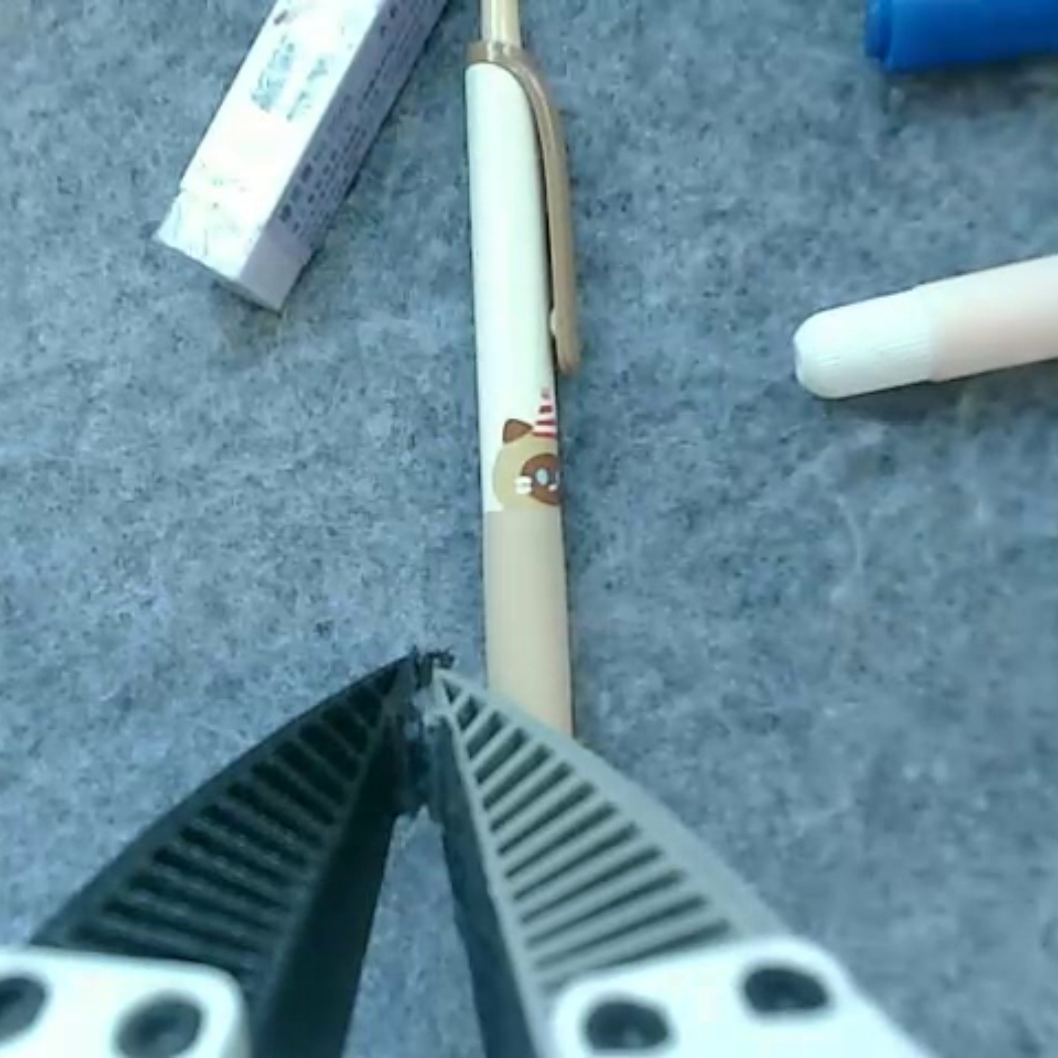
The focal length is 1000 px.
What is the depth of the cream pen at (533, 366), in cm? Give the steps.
Physical size ~ 1.3 cm
Endpoints: (477, 368), (574, 365)
Apparent size = sqrt((574 - 477)**2 + (368 - 365)**2) = 97 px
Distance from the camera = focal length * physical size / apparent size = 1000 * 1.3 / 97 = 13.4 cm
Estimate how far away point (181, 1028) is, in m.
0.069
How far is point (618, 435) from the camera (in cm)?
13.8
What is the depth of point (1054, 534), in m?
0.124
